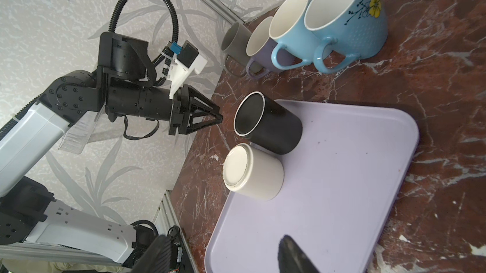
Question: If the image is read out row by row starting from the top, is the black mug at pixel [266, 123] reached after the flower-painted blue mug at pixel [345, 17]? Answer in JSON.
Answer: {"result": "yes"}

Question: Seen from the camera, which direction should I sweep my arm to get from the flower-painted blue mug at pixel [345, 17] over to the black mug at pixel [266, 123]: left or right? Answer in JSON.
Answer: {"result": "left"}

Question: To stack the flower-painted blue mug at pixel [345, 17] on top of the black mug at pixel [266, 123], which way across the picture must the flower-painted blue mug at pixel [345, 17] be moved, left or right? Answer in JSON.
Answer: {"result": "left"}

